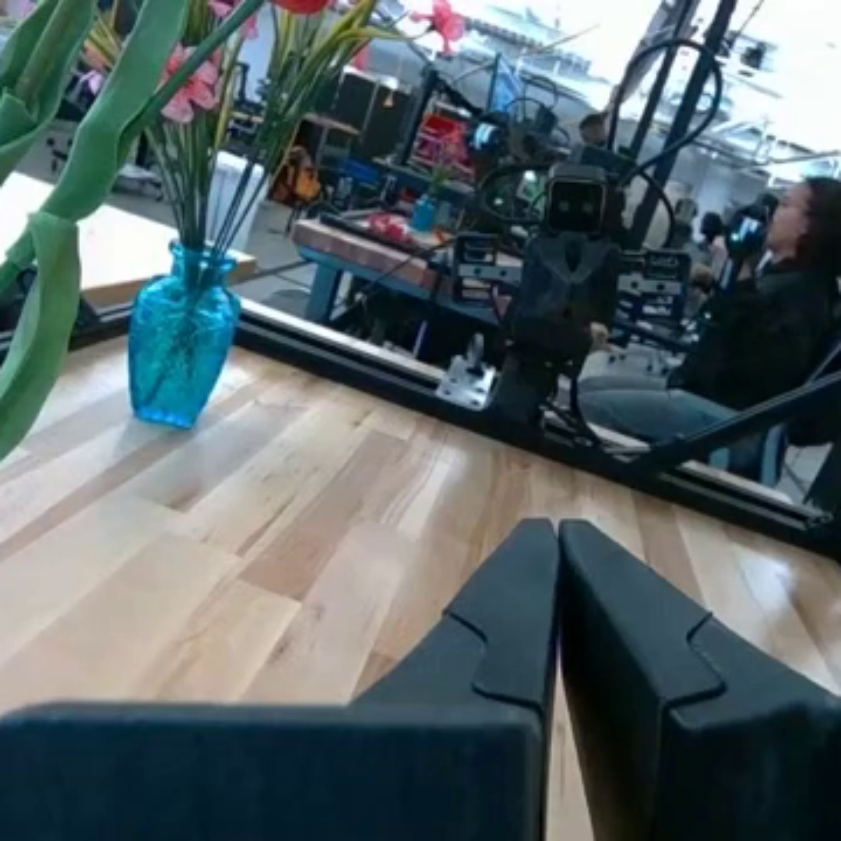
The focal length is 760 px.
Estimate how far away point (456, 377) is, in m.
0.84
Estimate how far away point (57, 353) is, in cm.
22.7
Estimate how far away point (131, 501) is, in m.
0.44
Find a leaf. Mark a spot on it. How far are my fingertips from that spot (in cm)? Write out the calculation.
Where the fingertips would meet: pixel (563, 559), depth ≈ 11.0 cm
Leaf: pixel (24, 384), depth ≈ 22.3 cm
Forward = object depth - fingertip depth = 22.3 - 11.0 = 11.3 cm
Right of the fingertips ≈ -14.9 cm
Down from the fingertips ≈ -3.2 cm
Total distance = √(forward² + right² + down²) = √(11.3² + (-14.9)² + (-3.2)²) = 19.0 cm
